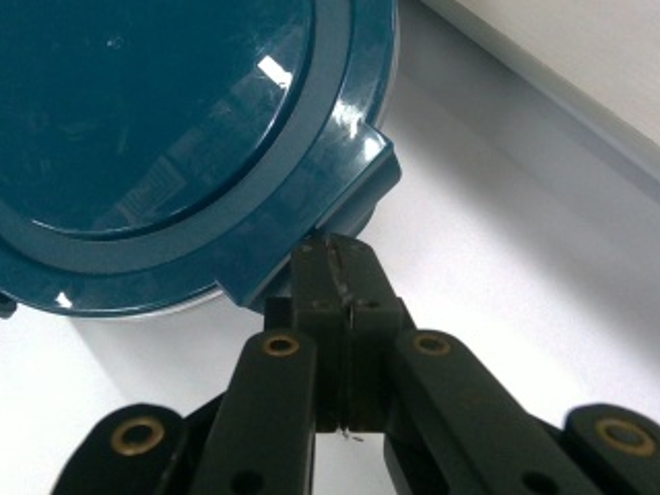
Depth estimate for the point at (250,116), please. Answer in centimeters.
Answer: 8.6 cm
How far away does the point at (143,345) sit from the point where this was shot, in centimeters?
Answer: 17.3 cm
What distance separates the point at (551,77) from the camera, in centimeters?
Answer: 15.5 cm
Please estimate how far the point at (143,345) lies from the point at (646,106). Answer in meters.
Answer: 0.192 m
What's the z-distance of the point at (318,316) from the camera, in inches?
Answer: 3.0 in
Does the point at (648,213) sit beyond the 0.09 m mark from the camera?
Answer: yes
